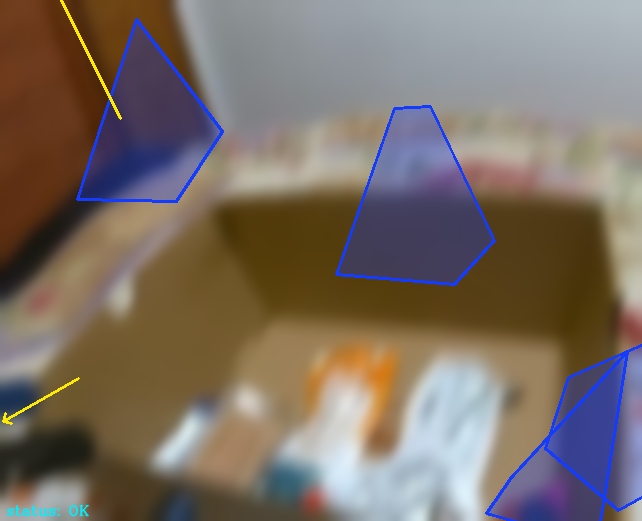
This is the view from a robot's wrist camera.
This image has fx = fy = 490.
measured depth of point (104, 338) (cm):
31
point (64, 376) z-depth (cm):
27
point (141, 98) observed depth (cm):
169
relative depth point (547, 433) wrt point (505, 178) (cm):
-41
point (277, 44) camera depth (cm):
174
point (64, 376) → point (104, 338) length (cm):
4
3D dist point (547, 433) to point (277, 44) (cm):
177
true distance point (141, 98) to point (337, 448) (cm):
172
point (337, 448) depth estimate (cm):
30
